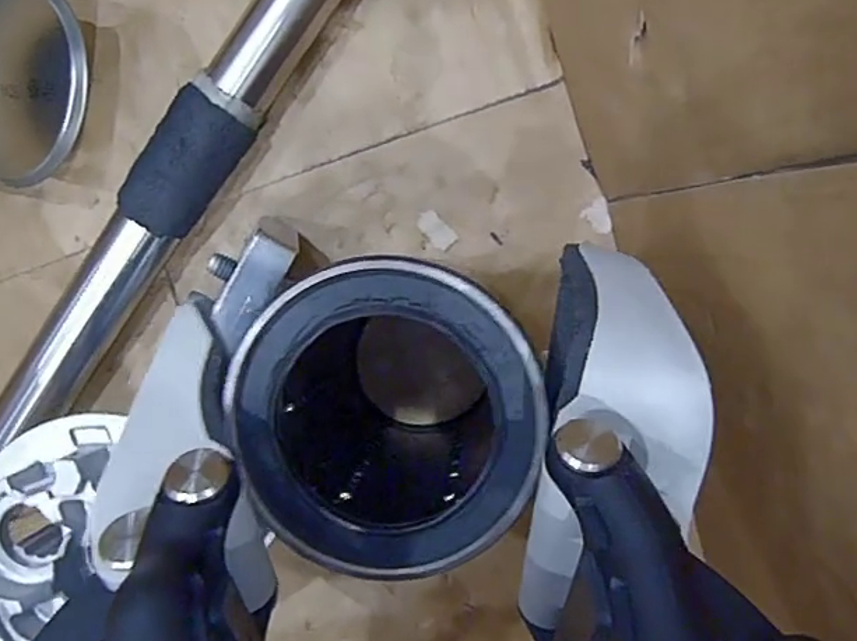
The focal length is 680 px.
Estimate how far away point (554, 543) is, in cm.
8.7
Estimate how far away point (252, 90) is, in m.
0.15
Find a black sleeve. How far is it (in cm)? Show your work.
Pixel: (380, 543)
Edges: (331, 268), (449, 569)
Apparent size = √((449 - 331)² + (569 - 268)²) = 323 px
Physical size ≈ 5.2 cm
Depth = focal length × physical size / apparent size = 680 × 5.2 / 323 = 10.9 cm
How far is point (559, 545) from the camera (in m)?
0.09
